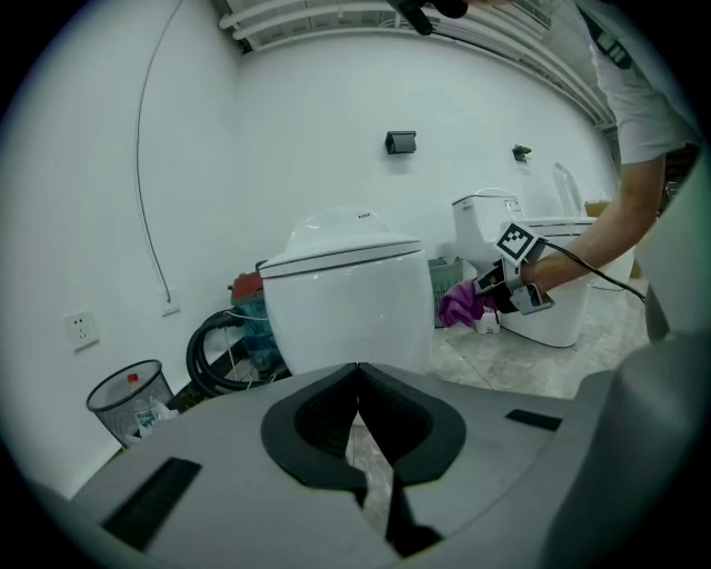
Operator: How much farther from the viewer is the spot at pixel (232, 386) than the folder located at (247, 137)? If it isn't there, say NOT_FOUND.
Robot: NOT_FOUND
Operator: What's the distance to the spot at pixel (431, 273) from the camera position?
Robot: In this image, the depth of the spot at pixel (431, 273) is roughly 70.8 centimeters.
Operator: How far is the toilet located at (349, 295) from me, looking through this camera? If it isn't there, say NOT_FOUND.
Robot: Judging by eye, the toilet located at (349, 295) is 21.7 centimeters from the camera.
